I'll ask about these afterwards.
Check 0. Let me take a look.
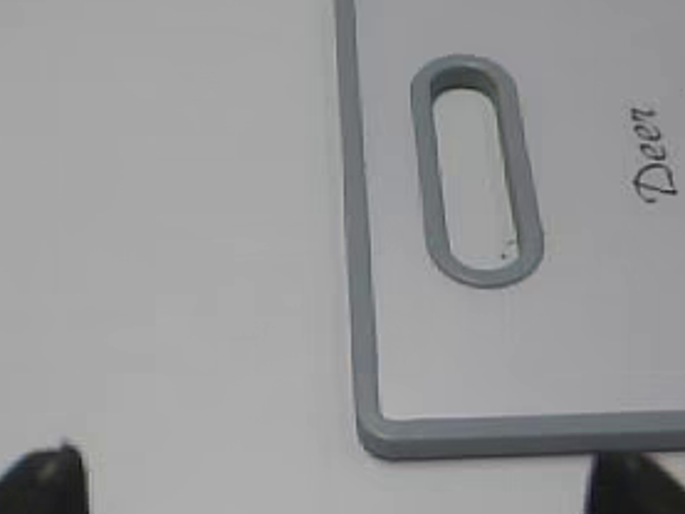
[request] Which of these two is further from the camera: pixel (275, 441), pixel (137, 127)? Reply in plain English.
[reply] That would be pixel (137, 127).
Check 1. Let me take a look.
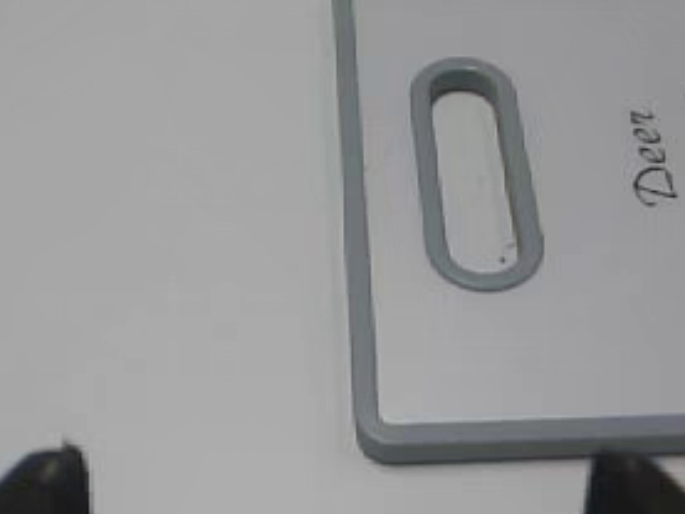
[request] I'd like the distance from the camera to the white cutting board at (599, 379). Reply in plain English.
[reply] Estimated at 0.385 metres.
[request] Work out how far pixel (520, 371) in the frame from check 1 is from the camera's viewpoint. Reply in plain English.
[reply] 0.388 metres, roughly.
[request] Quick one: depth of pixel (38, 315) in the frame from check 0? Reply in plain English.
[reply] Maybe 0.413 metres.
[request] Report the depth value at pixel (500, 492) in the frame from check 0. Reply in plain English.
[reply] The camera is 0.368 metres from pixel (500, 492) in the frame from check 0.
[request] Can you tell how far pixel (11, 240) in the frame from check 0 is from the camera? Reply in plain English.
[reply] That's 0.433 metres.
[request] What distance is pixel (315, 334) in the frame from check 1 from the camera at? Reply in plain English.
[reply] Maybe 0.405 metres.
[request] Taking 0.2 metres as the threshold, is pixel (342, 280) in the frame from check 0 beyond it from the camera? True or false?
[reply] True.
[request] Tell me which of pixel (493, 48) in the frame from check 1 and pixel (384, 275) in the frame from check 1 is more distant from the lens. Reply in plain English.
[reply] Farther: pixel (493, 48) in the frame from check 1
